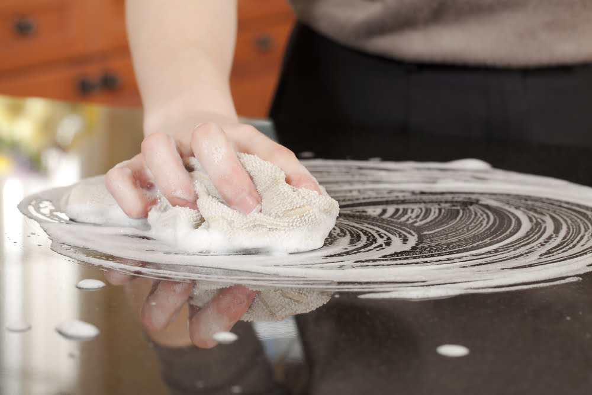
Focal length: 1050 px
Operator: Say the depth of the white towel at pixel column 228, row 229. Answer in a sentence.
Robot: The distance between the lens and the white towel at pixel column 228, row 229 is 68.1 centimetres.
